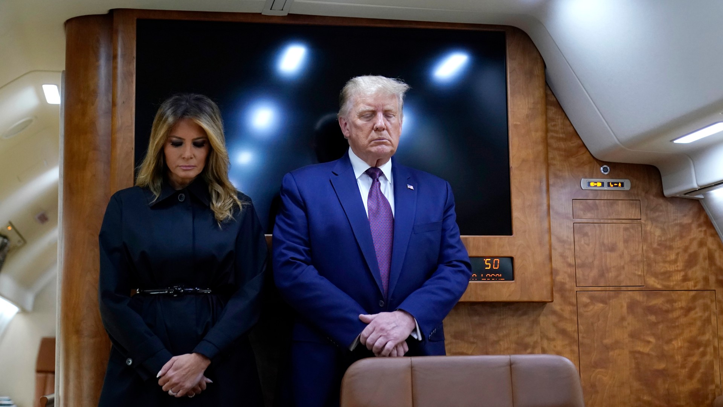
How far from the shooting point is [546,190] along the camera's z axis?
3.70m

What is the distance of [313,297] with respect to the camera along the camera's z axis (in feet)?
9.11

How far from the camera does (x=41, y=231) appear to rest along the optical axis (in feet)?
32.2

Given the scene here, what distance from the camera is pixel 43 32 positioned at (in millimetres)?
3797

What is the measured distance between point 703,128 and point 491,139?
1.02 meters

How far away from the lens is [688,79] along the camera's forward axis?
2.97m

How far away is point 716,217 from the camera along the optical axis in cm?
384

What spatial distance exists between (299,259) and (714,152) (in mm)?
2192

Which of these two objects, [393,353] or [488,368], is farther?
[393,353]

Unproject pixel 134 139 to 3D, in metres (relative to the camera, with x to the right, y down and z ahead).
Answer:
(-1.12, -0.32, 3.41)

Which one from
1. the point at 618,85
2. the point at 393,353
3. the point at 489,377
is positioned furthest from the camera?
the point at 618,85

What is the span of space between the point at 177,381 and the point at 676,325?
2.67 meters

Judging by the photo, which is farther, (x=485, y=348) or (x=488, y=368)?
(x=485, y=348)

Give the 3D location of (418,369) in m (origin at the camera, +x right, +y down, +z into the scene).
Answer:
(0.17, 0.50, 2.08)

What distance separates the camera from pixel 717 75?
111 inches

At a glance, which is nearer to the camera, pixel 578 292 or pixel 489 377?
pixel 489 377

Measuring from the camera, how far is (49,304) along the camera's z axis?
40.2 ft

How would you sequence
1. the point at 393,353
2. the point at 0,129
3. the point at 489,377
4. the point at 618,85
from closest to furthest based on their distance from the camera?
1. the point at 489,377
2. the point at 393,353
3. the point at 618,85
4. the point at 0,129

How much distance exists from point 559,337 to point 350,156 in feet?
4.90

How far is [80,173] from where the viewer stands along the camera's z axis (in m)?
3.41

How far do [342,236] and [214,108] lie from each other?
85cm

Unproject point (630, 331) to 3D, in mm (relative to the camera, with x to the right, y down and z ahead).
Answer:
(1446, 689, 3723)

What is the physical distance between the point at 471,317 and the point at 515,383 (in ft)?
4.97
